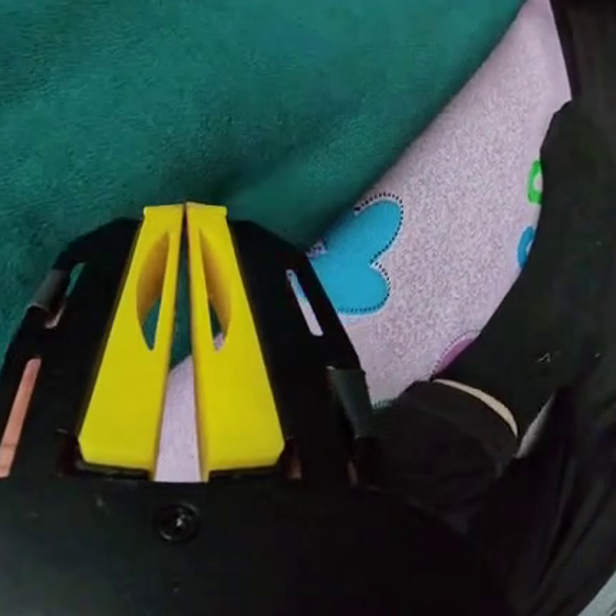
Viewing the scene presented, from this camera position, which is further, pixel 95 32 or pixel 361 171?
pixel 361 171

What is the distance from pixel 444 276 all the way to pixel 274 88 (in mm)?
214

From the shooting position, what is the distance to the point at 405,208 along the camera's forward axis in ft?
1.008

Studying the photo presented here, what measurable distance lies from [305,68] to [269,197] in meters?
0.077

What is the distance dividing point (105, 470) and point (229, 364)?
0.031m

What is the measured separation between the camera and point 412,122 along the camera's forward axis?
0.817 feet

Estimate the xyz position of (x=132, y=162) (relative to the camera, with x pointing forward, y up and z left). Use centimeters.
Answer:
(17.4, 7.0, 8.3)

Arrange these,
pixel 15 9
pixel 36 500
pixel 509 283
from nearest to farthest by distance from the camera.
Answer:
pixel 36 500
pixel 15 9
pixel 509 283

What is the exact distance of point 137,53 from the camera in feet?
0.534

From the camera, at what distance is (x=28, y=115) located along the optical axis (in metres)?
0.146

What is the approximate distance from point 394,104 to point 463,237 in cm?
14.6

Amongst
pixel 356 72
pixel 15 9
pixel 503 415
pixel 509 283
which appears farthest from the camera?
pixel 509 283

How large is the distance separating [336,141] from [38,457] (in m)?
0.218

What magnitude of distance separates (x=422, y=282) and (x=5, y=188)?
0.989 ft

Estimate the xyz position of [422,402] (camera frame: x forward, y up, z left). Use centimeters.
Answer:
(30.8, -7.1, -8.8)

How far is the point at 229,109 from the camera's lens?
19.1 centimetres

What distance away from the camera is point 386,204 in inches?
11.76

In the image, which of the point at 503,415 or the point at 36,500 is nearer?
the point at 36,500

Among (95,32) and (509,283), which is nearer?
(95,32)

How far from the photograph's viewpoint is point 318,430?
77 millimetres

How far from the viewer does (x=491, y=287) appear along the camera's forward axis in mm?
375

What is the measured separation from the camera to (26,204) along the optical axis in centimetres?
15.4

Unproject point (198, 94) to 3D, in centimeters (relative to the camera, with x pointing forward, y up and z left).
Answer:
(18.2, 10.9, 5.2)
